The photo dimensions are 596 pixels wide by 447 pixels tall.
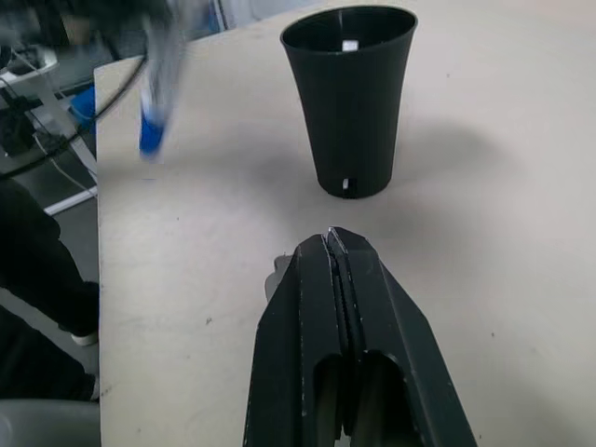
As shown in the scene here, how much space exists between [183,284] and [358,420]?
0.187 meters

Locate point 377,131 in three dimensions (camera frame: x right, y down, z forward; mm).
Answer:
(51, -55, 225)

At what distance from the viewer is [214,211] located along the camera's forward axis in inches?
10.88

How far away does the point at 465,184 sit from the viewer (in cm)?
24.7

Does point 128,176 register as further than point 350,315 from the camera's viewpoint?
Yes

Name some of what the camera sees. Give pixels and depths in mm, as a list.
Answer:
- cup [352,102]: 207 mm

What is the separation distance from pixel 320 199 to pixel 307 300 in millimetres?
201

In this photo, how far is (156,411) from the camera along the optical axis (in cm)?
17.9

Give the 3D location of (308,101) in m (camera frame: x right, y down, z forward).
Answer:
(0.009, -0.072, 0.219)

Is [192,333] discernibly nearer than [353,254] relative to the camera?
No

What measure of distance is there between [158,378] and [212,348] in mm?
31

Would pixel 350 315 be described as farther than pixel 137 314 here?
No

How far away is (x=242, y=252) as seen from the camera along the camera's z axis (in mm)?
241

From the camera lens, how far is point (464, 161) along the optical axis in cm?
26.3

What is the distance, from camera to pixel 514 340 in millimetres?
166

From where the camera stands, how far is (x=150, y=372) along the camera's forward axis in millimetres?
195

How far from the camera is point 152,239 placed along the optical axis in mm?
268

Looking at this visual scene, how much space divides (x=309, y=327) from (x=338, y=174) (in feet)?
0.640
